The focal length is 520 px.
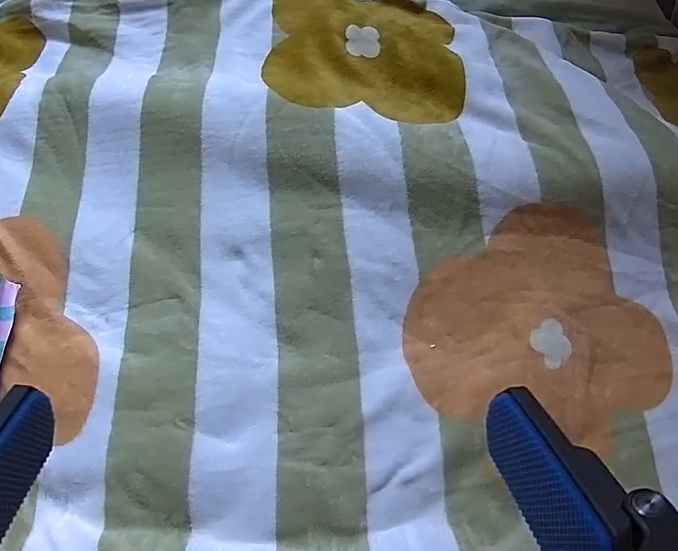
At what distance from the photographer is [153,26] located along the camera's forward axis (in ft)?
1.943

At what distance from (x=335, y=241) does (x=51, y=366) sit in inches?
11.37

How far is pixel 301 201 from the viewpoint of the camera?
496 millimetres

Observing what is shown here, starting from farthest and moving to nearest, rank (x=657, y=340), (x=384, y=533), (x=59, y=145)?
1. (x=59, y=145)
2. (x=657, y=340)
3. (x=384, y=533)

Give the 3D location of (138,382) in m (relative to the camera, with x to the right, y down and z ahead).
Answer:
(-0.170, 0.095, 0.413)

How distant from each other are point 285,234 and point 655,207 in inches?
15.33

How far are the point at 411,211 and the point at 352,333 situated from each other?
0.433 ft

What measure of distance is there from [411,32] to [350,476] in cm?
49.5

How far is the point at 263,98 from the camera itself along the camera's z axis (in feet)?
1.695

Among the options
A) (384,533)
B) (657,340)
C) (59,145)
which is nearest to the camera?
(384,533)

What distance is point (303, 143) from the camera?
19.73 inches

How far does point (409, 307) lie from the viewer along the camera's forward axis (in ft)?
1.531

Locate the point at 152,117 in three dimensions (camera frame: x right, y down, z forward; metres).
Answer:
(-0.198, -0.169, 0.507)

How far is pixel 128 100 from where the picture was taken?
1.678 feet

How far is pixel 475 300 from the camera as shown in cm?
46.8

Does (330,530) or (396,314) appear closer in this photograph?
(330,530)

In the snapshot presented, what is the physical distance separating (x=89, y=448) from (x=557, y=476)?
0.397 m

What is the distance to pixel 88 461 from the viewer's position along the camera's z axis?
0.373m

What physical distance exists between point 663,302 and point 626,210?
10.2 centimetres

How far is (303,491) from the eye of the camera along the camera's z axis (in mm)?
383

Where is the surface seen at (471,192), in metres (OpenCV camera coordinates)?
(0.132, -0.079, 0.488)

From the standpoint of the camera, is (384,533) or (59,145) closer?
(384,533)

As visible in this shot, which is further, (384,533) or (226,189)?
(226,189)
